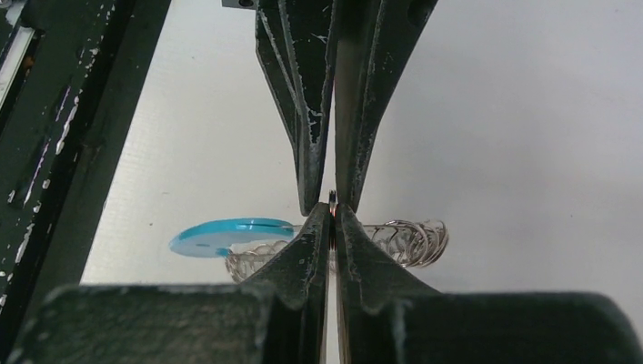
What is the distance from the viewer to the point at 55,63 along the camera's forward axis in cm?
30.9

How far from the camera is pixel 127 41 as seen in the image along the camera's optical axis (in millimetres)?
332

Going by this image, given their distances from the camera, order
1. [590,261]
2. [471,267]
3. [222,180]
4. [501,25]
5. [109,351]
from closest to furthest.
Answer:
[109,351], [222,180], [471,267], [590,261], [501,25]

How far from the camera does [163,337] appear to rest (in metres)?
0.032

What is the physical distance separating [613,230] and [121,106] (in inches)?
18.55

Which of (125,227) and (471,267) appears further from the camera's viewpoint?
(471,267)

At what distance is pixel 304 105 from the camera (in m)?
0.127

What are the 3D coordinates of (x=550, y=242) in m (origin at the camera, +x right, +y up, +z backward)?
(0.218, -0.057, -0.363)

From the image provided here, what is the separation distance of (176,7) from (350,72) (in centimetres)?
27.6

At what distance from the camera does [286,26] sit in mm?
115

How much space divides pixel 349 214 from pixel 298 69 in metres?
0.050

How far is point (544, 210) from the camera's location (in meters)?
0.369

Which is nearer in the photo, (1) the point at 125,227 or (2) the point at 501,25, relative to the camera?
(1) the point at 125,227

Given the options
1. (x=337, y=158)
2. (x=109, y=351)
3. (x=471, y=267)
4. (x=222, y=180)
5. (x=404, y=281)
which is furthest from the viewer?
(x=471, y=267)

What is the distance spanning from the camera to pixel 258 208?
0.316 meters

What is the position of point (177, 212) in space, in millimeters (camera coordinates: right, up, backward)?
(-110, -23, -304)

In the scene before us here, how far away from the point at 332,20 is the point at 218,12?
0.275 m

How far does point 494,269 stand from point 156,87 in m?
0.329

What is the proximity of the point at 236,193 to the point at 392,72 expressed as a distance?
0.216 meters

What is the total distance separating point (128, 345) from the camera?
0.105 ft

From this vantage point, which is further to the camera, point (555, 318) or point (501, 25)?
point (501, 25)

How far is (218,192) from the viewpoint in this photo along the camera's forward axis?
1.028 ft

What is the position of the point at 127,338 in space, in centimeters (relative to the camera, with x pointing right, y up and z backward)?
(-1.6, -1.3, -3.2)
